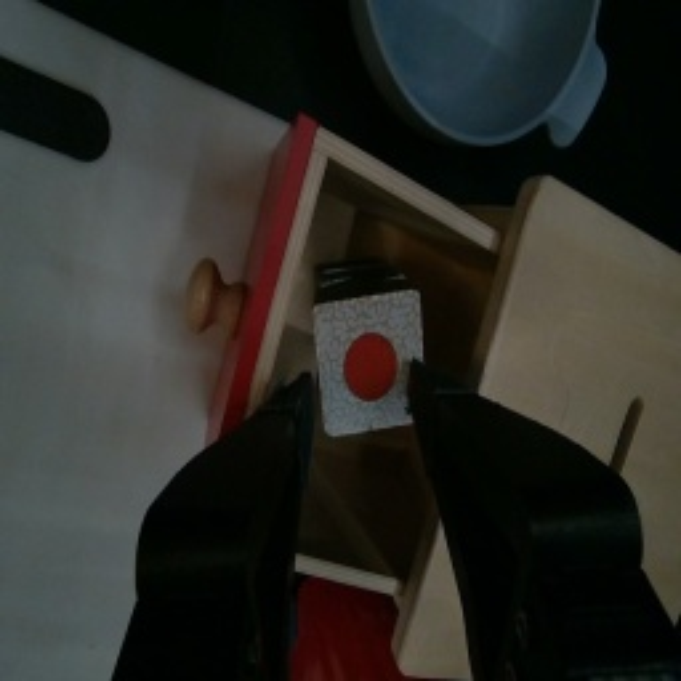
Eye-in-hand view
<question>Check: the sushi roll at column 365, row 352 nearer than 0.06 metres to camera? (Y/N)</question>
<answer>N</answer>
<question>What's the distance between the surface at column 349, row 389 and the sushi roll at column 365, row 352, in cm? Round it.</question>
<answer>They're about 1 centimetre apart.</answer>
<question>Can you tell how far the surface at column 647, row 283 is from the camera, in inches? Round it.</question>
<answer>Its depth is about 7 inches.</answer>
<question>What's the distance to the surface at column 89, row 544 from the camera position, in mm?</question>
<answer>I'd say 225 millimetres.</answer>
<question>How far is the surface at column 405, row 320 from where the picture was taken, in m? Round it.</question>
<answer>Somewhere near 0.14 metres.</answer>
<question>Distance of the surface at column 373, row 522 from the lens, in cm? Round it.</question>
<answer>Somewhere near 20 centimetres.</answer>
